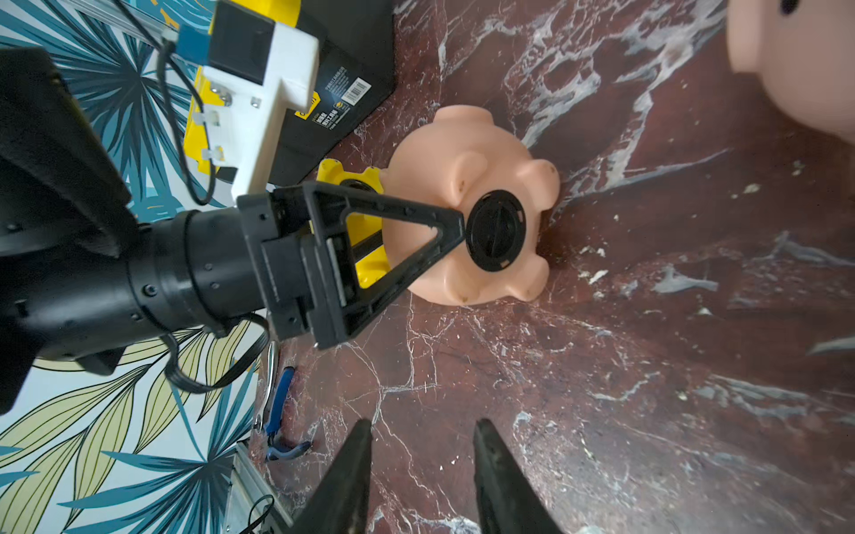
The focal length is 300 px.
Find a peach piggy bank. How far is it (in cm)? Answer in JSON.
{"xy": [461, 165], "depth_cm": 14.6}
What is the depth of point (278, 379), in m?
0.523
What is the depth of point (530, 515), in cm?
6.0
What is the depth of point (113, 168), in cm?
13.3
